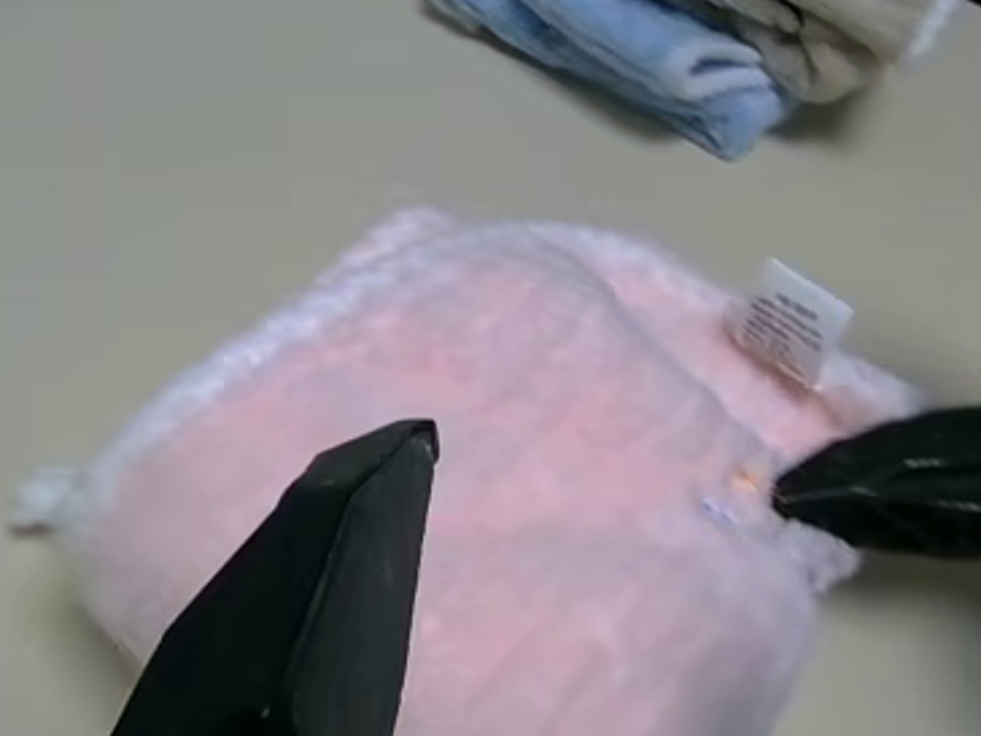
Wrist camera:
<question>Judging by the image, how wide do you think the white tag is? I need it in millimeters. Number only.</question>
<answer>25</answer>
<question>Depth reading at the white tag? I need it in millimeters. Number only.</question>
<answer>273</answer>
